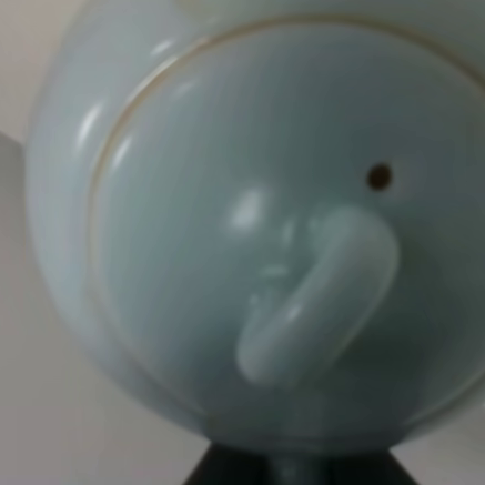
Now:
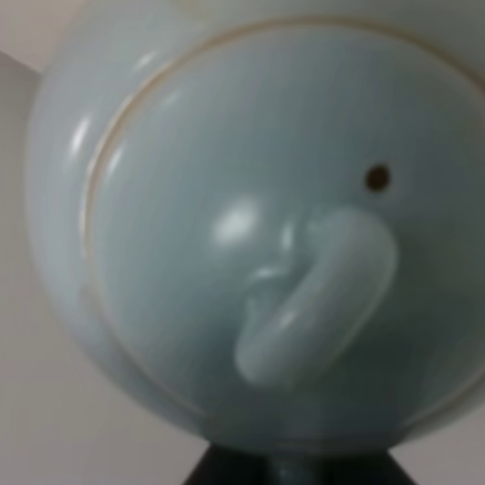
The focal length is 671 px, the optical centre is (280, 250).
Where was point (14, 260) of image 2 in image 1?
out of view
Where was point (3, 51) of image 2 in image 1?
out of view
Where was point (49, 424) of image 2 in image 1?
out of view
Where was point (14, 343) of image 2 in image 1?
out of view
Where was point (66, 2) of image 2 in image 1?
out of view
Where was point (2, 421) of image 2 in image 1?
out of view
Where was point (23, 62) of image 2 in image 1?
out of view
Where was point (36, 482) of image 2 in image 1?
out of view
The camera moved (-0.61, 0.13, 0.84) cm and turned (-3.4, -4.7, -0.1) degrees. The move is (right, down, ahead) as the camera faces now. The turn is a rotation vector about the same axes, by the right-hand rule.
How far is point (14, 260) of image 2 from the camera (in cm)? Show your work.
In image 1: out of view, so can't triangulate
Estimated depth ≈ 40.9 cm
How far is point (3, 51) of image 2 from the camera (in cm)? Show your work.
In image 1: out of view, so can't triangulate
Estimated depth ≈ 39.1 cm
